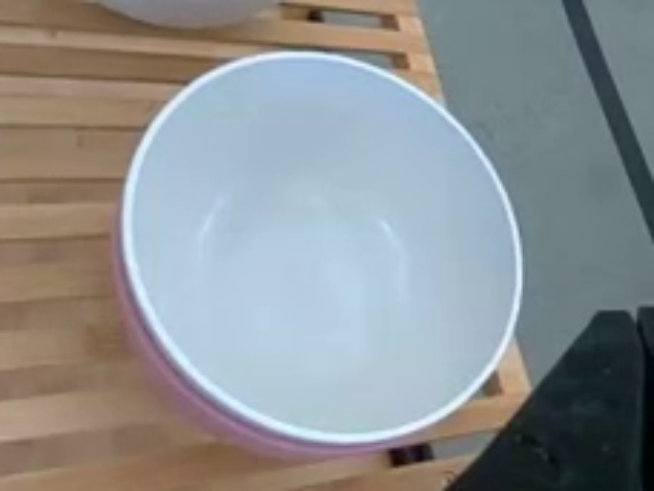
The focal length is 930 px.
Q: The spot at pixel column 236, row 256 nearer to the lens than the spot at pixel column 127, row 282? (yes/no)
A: no
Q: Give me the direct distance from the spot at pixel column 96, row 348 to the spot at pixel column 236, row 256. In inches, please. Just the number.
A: 2.5
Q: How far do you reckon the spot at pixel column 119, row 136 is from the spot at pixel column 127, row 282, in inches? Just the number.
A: 5.6
